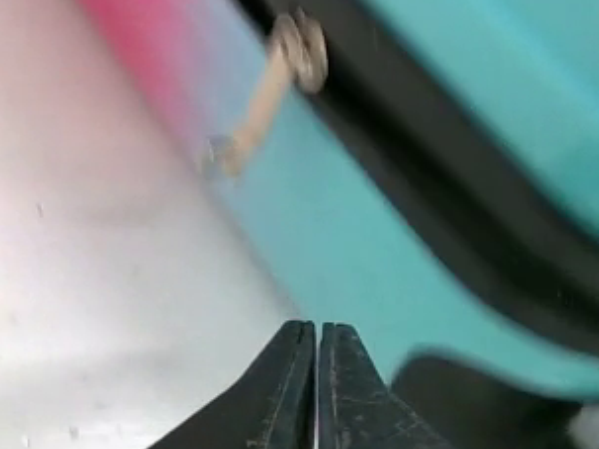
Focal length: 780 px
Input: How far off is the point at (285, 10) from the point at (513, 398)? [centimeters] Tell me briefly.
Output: approx 11.3 centimeters
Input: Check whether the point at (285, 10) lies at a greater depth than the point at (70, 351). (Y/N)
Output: N
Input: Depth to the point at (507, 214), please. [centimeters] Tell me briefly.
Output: Depth: 15.6 centimeters.
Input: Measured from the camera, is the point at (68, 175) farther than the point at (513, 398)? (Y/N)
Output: Y
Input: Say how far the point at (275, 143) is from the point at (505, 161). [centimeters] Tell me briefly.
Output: It comes to 8.8 centimeters.
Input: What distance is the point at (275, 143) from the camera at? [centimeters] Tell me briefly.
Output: About 22.5 centimeters.
